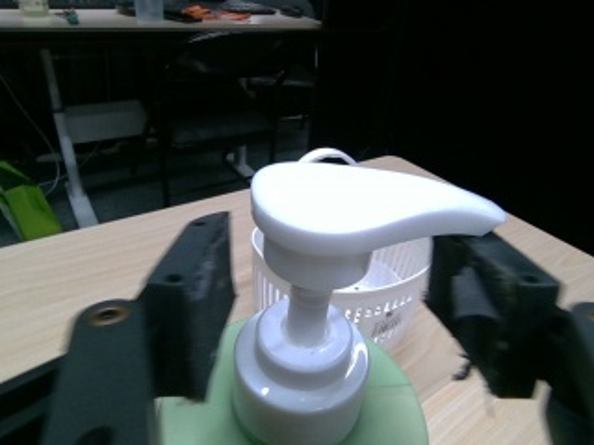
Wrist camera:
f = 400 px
Question: Of the spot at 45,217 and the spot at 97,36, which one is farther from the camera? Reply in plain English.
Answer: The spot at 45,217.

Question: Of the spot at 524,240 and the spot at 77,338, which one is farther from the camera? Reply in plain English.
Answer: The spot at 524,240.

Question: Of the spot at 17,190 and the spot at 361,310, which one is farther from the camera? Reply in plain English.
Answer: The spot at 17,190.

Question: Range to the spot at 281,39 in mm? A rough figure will do. Reply in plain English.
Answer: About 1195mm.

Question: Determine the distance from the spot at 524,240 to the spot at 17,190. [mm] A rough figure will do. Reply in plain English.
Answer: My estimate is 1283mm.

Question: how far is the spot at 281,39 from the spot at 361,310 in real life
[mm] A rough figure will do. Reply in plain English.
Answer: It comes to 1089mm.

